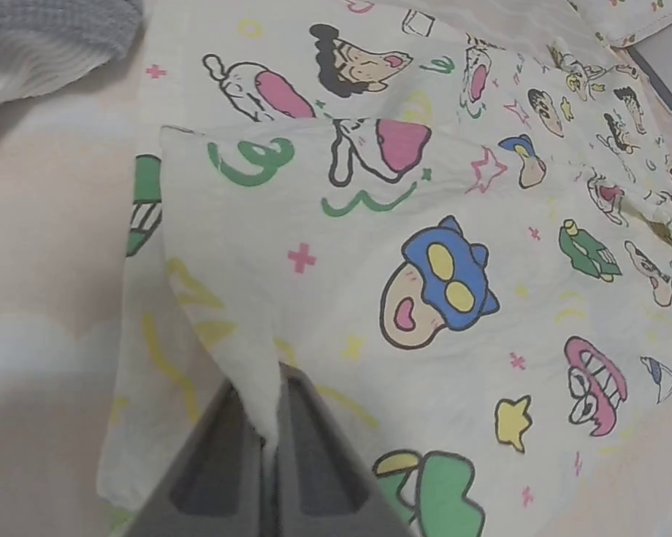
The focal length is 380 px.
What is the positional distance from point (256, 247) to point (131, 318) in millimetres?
40

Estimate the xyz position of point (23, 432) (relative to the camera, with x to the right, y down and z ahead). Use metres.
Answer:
(-0.071, 0.044, 0.071)

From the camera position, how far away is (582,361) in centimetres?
16.3

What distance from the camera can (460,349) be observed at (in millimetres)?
135

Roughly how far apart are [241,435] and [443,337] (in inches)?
3.18

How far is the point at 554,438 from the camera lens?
143 mm

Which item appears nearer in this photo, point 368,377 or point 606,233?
point 368,377

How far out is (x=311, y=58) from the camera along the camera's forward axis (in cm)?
15.7

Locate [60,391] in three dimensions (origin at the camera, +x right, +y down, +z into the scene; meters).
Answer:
(-0.065, 0.034, 0.079)

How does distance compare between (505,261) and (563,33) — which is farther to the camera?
(563,33)

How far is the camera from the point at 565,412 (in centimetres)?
14.9

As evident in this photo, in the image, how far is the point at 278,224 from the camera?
113 mm

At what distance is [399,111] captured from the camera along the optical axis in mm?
154

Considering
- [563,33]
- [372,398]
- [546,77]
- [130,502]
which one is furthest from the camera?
[563,33]

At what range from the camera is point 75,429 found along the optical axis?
0.078m

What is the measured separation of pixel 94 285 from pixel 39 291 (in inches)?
0.60

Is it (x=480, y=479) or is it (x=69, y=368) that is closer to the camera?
(x=69, y=368)

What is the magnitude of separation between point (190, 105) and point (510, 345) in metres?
0.152

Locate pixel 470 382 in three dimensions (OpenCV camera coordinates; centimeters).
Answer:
(4.6, 4.0, 13.2)

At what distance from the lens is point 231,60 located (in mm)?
134

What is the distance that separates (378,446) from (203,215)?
83mm

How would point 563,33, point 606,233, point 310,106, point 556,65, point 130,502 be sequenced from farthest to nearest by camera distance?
point 563,33, point 556,65, point 606,233, point 310,106, point 130,502

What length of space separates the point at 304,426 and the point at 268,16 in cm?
16.8
